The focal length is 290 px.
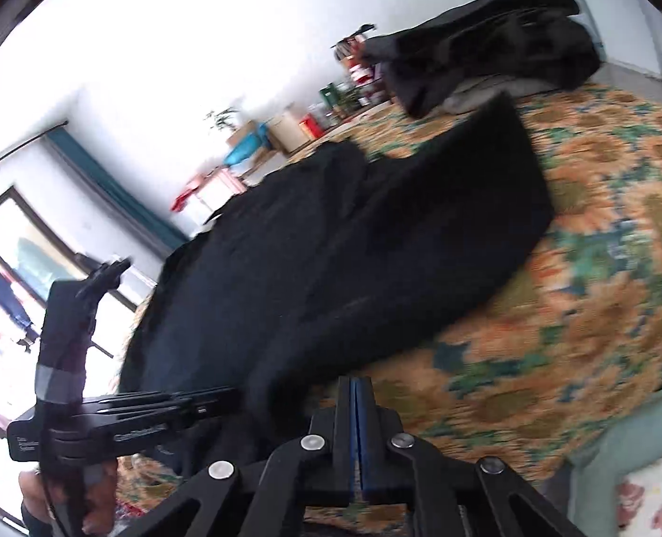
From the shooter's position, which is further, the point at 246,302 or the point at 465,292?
the point at 246,302

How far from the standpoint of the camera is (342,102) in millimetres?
2012

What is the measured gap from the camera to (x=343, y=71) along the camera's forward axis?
2022mm

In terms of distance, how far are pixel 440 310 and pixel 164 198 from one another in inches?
127.51

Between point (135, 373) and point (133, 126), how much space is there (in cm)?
291.6

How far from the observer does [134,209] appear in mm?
2573

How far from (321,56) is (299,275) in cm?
244.7

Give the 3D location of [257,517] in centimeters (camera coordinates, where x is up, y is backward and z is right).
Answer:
(-4.9, -4.1, -1.6)

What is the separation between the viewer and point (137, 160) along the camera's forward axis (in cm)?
237.4

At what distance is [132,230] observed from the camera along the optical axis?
2.533 m

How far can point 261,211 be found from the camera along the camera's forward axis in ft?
1.367

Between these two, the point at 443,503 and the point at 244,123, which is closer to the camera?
the point at 443,503

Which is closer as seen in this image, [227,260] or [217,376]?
[217,376]

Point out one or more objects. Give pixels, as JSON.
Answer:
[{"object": "bed", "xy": [626, 270]}]

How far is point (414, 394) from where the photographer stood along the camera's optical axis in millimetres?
132

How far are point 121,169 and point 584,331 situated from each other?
3496 mm

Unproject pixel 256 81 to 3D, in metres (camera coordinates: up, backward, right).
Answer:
(1.619, -2.053, -0.644)

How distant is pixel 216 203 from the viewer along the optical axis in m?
2.498
